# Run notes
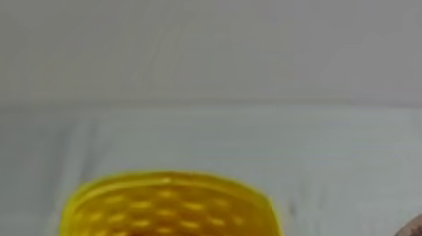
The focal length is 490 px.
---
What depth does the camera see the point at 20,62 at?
0.659 meters
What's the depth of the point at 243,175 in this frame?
0.612 meters
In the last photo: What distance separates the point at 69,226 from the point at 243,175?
0.264 meters
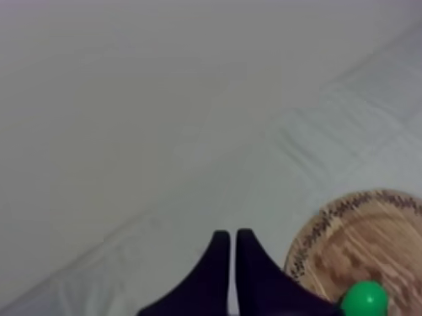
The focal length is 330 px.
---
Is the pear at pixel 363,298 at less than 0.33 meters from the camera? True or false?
False
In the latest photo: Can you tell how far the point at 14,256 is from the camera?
0.525 meters
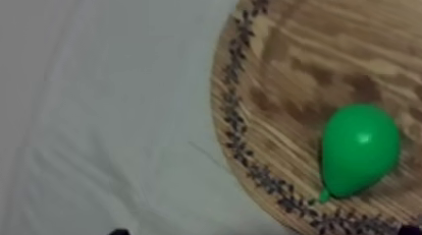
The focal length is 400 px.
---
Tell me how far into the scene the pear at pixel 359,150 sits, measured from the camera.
0.317 meters
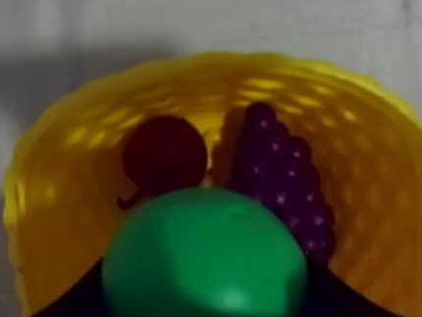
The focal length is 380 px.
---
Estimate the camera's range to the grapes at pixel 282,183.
0.219 meters
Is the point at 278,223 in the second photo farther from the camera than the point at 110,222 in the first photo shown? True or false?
True
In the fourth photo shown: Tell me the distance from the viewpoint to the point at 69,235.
0.203 meters
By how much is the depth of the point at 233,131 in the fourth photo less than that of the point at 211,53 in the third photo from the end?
0.352 meters
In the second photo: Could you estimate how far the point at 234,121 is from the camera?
0.697 meters
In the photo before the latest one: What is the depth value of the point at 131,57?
0.491 meters
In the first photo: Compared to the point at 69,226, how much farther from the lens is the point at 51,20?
0.226 meters
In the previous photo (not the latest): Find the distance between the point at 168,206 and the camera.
0.441 meters
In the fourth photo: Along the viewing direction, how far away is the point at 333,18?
0.252 meters
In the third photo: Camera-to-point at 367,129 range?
0.317 meters
